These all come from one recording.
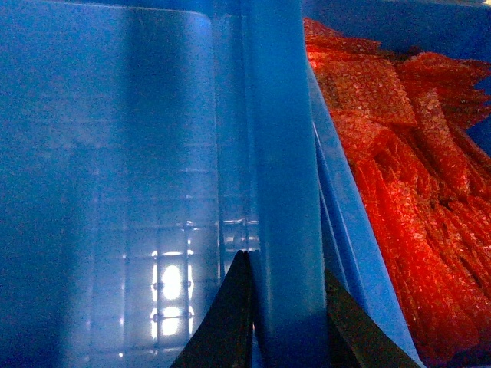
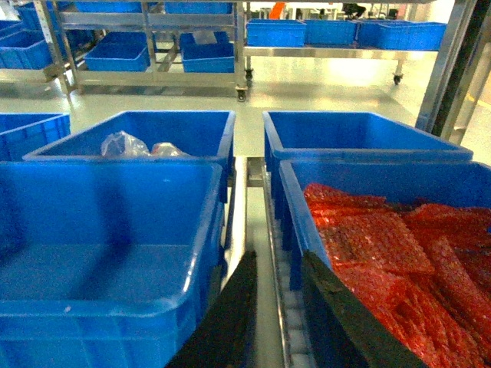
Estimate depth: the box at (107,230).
0.556 m

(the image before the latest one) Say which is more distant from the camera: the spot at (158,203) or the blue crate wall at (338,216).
the spot at (158,203)

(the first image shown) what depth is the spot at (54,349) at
0.195 m

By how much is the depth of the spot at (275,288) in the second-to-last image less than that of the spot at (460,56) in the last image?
0.627 m

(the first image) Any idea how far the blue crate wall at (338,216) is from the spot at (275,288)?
0.127 m

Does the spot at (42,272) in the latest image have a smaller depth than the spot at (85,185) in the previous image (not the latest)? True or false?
false

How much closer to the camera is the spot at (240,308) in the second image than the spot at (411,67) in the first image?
0.359 m

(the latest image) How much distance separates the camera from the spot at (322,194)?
0.498 m

